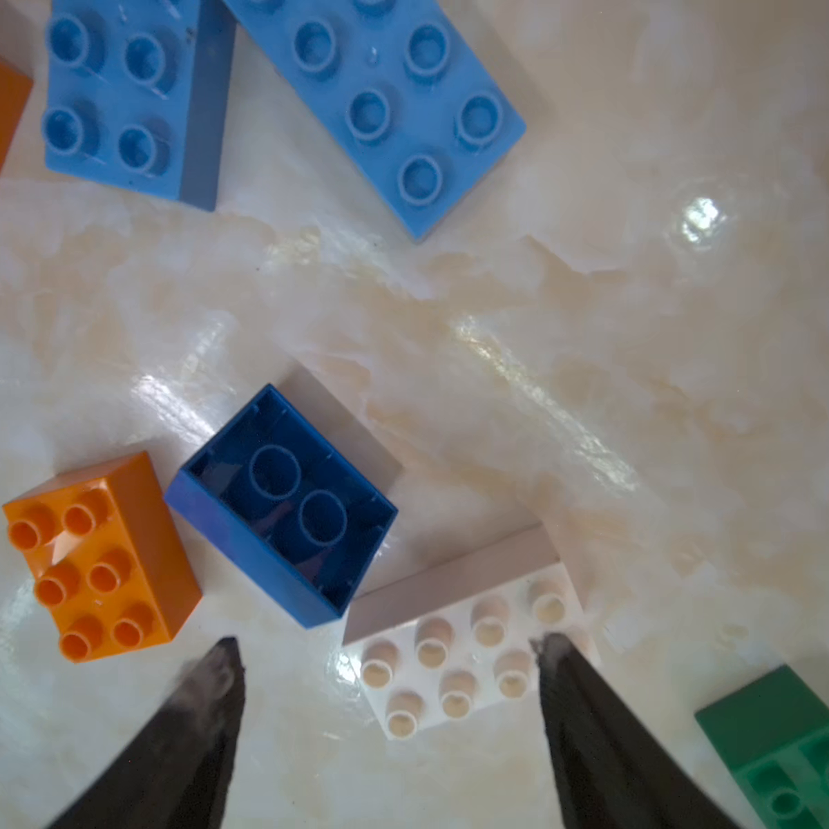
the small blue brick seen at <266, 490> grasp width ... 4.8 centimeters
